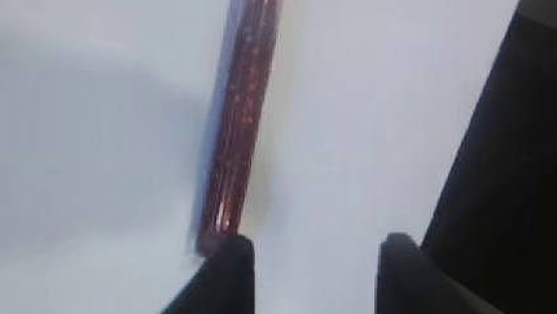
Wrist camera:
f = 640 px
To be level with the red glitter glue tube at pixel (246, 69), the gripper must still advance 10 centimetres.
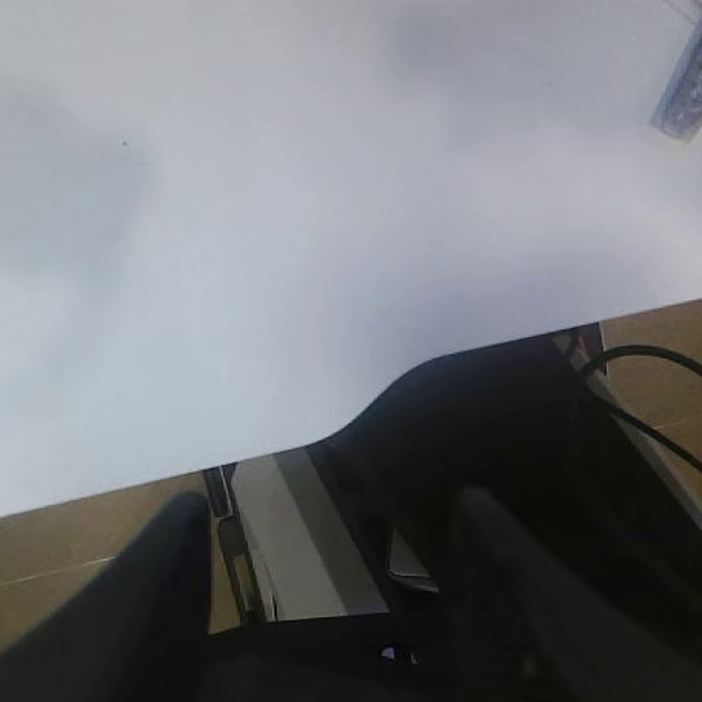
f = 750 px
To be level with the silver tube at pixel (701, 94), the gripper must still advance 21 centimetres.
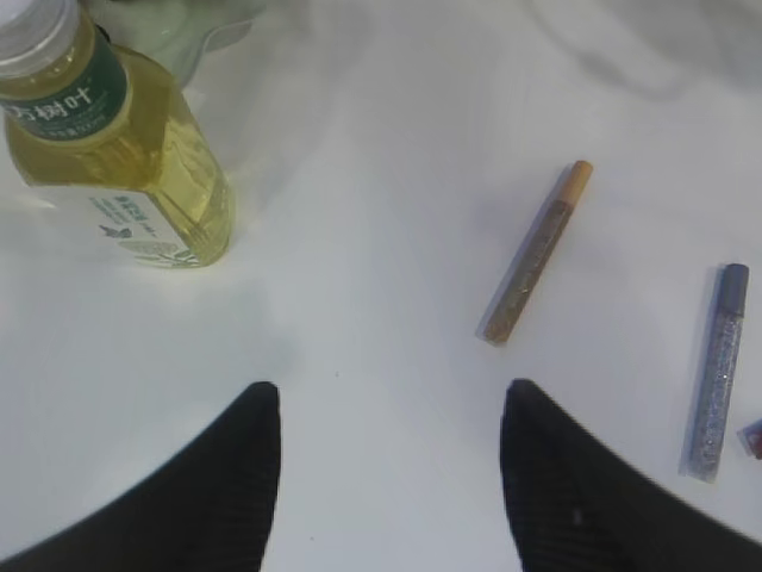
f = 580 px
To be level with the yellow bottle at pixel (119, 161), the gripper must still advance 12 centimetres.
